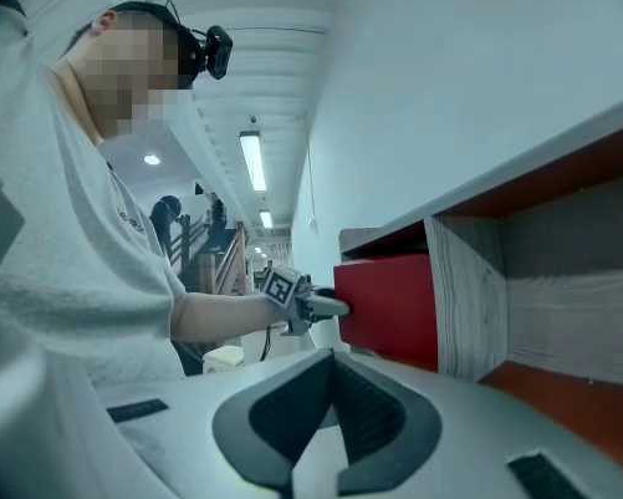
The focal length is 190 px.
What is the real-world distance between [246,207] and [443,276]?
13.303ft

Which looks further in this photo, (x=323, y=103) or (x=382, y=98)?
(x=323, y=103)

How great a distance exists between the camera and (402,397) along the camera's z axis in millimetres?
57

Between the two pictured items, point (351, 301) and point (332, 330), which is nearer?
point (351, 301)

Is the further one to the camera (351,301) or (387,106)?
(387,106)

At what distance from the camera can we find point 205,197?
5.271 metres

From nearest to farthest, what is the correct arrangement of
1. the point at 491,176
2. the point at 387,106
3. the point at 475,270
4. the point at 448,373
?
the point at 491,176, the point at 448,373, the point at 475,270, the point at 387,106

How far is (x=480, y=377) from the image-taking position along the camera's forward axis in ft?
0.466

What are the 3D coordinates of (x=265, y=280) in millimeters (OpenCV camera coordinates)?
(-98, 66, 395)

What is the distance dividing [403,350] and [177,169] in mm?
5276

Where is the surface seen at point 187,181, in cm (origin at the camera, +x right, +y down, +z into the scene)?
(-341.1, -184.1, 457.8)

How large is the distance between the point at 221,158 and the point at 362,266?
8.484 ft

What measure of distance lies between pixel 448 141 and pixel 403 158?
0.139 meters

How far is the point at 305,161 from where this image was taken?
70.43 inches

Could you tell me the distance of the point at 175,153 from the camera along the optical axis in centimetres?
331.5

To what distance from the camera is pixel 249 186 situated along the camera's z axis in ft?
9.867

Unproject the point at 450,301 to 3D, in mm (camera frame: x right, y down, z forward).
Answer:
(136, 52, 151)

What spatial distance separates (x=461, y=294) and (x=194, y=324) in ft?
1.629

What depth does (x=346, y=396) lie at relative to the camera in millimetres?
88

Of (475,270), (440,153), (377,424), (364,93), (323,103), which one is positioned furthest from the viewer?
(323,103)

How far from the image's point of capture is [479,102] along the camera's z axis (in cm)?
17.1

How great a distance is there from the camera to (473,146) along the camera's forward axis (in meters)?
0.204

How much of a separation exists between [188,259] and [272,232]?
6.727 feet
